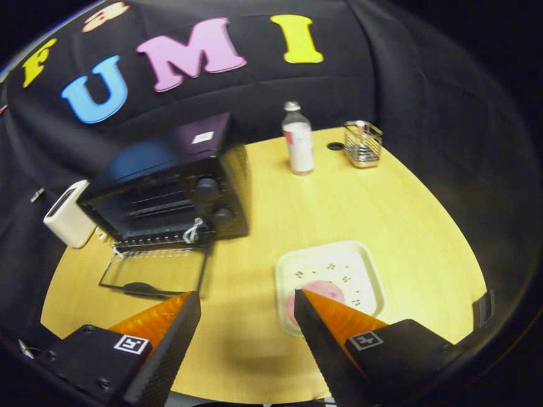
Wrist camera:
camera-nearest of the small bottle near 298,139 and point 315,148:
The small bottle near 298,139.
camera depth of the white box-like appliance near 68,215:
39.1cm.
